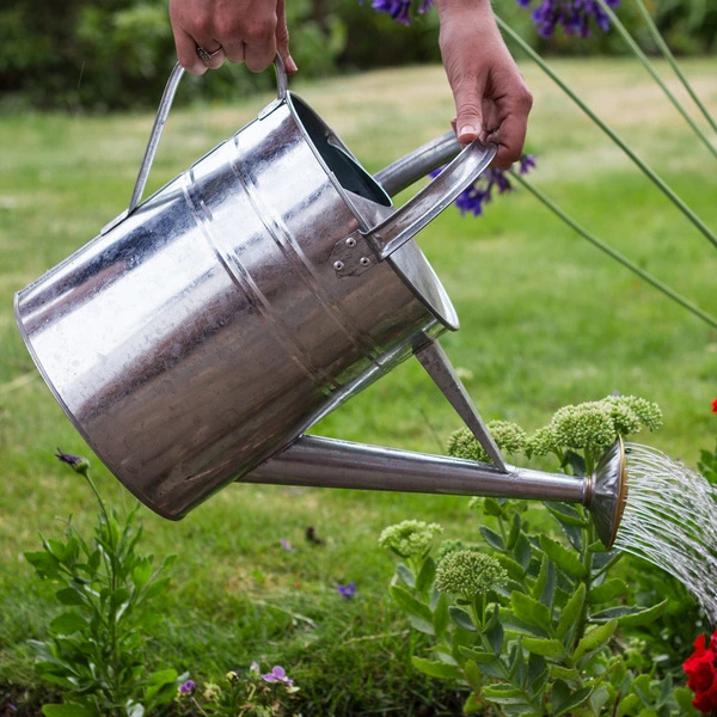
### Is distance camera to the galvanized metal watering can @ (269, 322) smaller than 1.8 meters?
Yes

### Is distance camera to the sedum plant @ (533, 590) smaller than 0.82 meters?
No

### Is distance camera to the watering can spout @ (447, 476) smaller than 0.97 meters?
No

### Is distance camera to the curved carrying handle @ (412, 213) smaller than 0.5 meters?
No

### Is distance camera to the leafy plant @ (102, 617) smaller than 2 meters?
Yes

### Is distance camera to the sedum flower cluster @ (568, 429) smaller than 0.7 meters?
No

